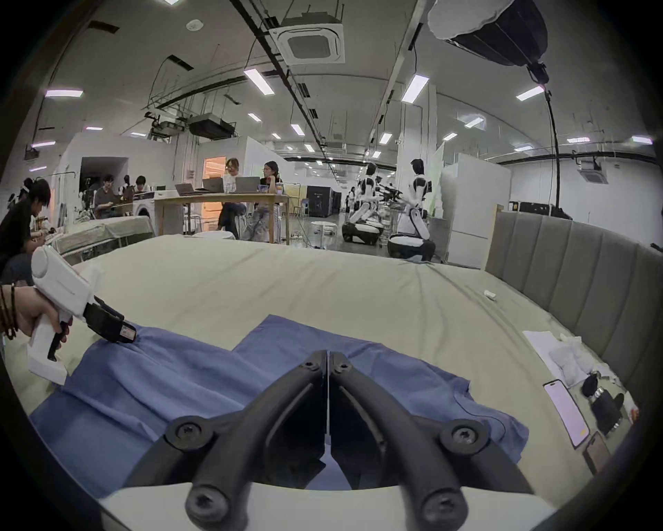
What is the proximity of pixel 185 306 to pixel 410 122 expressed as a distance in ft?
21.501

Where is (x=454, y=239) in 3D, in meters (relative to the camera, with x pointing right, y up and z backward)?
(1.852, 0.394, -2.585)

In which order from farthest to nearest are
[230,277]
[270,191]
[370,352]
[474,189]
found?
[474,189]
[270,191]
[230,277]
[370,352]

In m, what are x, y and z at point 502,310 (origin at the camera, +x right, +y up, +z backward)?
(0.520, -0.135, -0.440)

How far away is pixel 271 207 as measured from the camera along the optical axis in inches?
66.89

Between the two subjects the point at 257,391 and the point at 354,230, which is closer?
the point at 257,391

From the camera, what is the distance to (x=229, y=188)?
2024mm

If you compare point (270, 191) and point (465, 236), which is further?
point (465, 236)

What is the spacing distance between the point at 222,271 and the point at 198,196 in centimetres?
163.7

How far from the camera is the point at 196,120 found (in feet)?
13.449

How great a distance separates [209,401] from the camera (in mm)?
165

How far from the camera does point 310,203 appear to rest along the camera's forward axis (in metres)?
7.942

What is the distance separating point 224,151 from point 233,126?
1.099 meters

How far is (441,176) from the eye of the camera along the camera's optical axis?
3.061 m

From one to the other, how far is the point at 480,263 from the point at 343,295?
312.1cm

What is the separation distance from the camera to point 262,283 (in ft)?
1.668

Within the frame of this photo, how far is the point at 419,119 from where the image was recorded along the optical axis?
4.400 m

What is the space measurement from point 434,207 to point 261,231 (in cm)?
282.1

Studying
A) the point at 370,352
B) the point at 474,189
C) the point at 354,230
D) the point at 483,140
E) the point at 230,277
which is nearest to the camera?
the point at 370,352

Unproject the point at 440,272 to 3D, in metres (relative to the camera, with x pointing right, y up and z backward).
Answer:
(0.461, -0.027, -0.752)

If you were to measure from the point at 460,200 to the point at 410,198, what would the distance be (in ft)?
2.684

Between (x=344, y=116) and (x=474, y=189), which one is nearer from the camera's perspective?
(x=474, y=189)

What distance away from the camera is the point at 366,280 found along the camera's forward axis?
60.0cm
